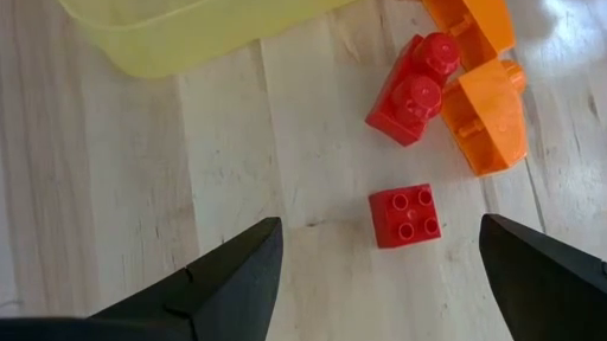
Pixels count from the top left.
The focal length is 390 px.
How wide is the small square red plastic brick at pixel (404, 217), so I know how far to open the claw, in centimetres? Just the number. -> 3.6
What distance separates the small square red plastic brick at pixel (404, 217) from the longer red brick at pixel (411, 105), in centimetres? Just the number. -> 6.1
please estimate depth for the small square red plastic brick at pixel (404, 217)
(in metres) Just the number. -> 0.213
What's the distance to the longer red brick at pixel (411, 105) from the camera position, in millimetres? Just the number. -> 212
